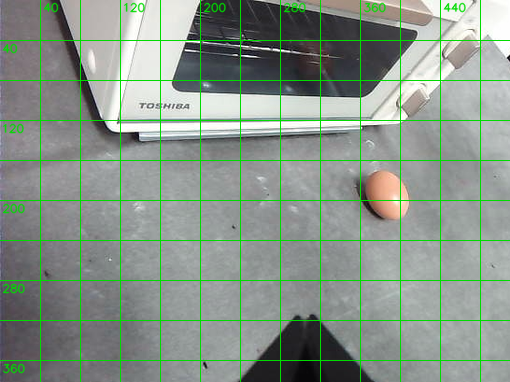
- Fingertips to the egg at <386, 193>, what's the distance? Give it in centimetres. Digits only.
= 36.3
